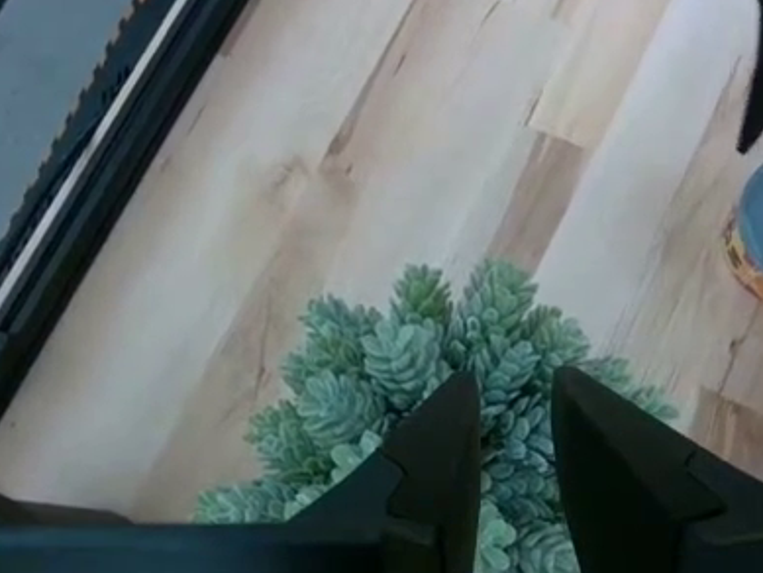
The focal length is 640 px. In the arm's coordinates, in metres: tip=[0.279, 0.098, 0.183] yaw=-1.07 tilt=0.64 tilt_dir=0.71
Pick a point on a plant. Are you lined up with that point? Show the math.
Plant: at (373, 360)
Going straight down, the gripper lands at: (532, 426)
Error right in the picture ≈ -0.043 m
Error up in the picture ≈ 0.017 m
Picture right, in the arm's axes = (cos(yaw), sin(yaw)) = (cos(-1.07), sin(-1.07)) = (0.480, -0.877)
Picture up, in the arm's axes = (-sin(yaw), cos(yaw)) = (0.877, 0.480)
Move = error right * picture right + error up * picture up = -0.043 * (0.480, -0.877) + 0.017 * (0.877, 0.480) = (-0.006, 0.046) m
Goal = tip + move = (0.279, 0.098) + (-0.006, 0.046) = (0.273, 0.144) m
Distance to move = sqrt((-0.006)^2 + 0.046^2) = 0.046 m
Lined up (within 0.02 m)? 0.046 >= 0.02, so no
